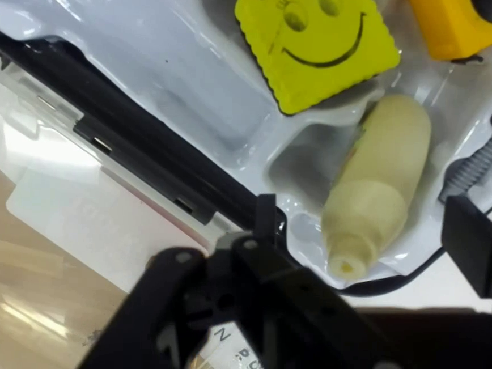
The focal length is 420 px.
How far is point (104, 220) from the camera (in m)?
0.26
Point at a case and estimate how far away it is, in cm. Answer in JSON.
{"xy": [128, 42], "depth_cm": 17.9}
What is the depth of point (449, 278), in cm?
26.8
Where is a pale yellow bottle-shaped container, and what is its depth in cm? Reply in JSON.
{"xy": [375, 185], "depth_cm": 15.7}
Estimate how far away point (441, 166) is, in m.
0.19
